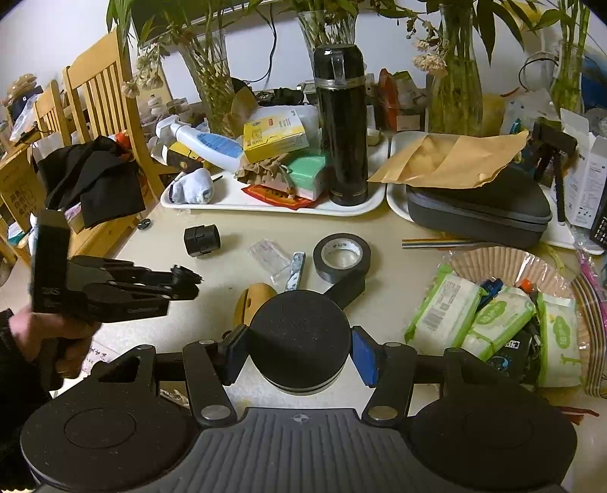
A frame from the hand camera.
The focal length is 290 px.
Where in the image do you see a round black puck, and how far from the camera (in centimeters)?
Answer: x=300, y=338, 12.7 cm
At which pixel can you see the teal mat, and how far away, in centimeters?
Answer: No teal mat visible.
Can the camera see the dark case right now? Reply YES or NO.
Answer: YES.
